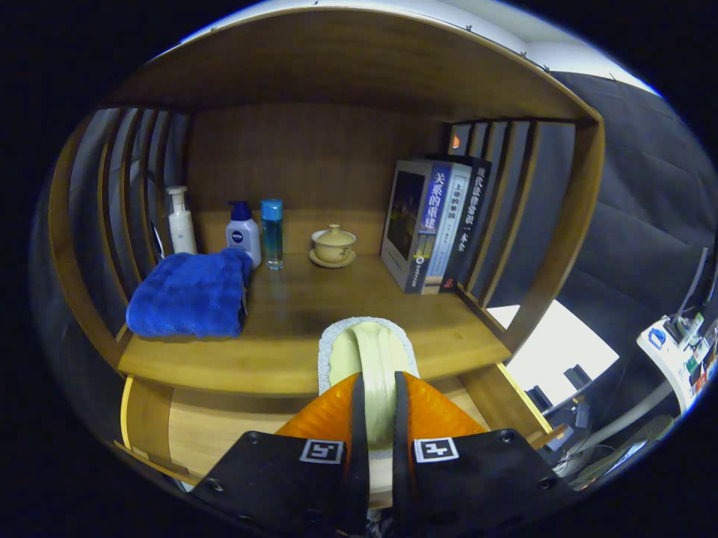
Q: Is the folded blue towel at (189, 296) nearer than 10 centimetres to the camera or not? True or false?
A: False
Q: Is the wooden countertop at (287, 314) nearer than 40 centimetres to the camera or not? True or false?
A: True
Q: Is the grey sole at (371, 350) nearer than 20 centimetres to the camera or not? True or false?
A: True
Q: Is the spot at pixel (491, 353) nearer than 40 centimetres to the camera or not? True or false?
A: True
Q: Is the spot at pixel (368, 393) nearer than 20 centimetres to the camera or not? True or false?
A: True
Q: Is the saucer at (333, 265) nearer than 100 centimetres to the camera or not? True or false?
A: True
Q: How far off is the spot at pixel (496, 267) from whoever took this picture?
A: 31.1 centimetres
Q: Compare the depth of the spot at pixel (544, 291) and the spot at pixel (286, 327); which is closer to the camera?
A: The spot at pixel (544, 291)
